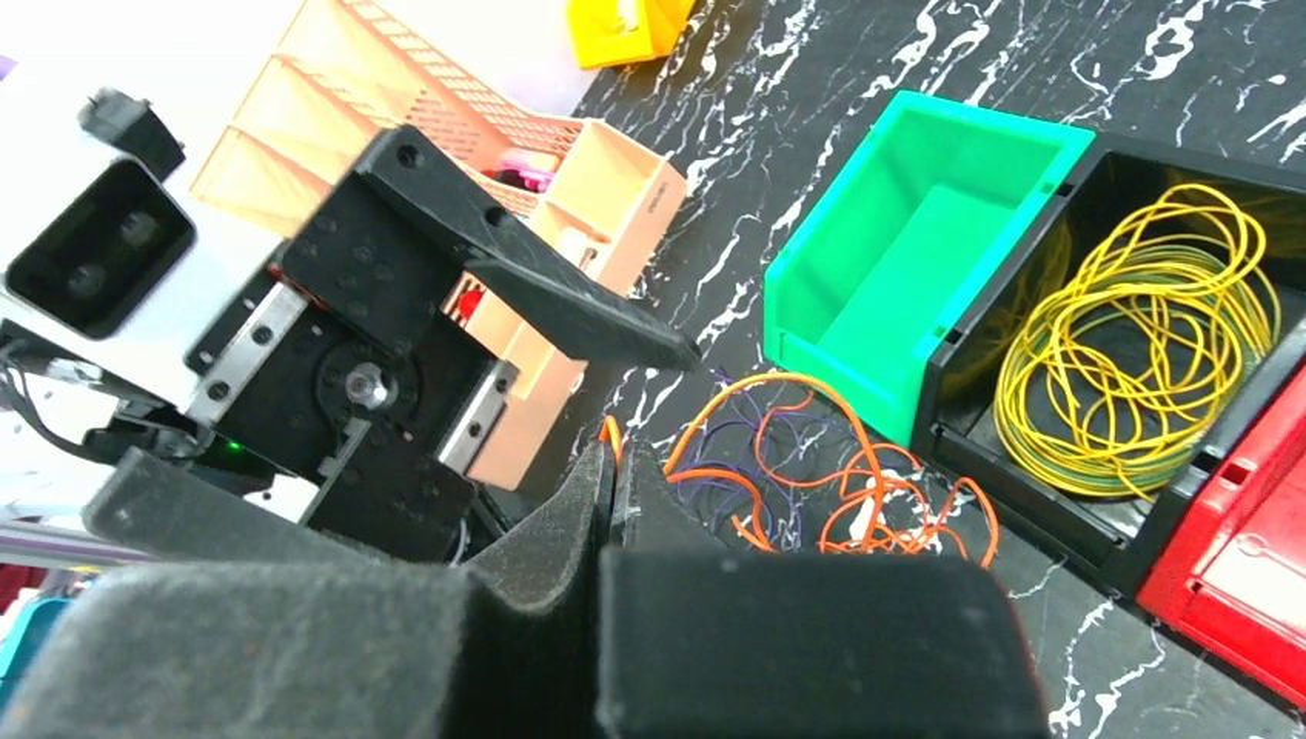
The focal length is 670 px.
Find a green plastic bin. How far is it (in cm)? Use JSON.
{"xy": [949, 177], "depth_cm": 43.7}
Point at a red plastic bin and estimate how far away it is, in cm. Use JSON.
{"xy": [1240, 585], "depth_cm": 28.5}
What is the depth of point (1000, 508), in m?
0.332
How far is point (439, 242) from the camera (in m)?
0.225
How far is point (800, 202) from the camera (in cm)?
52.9
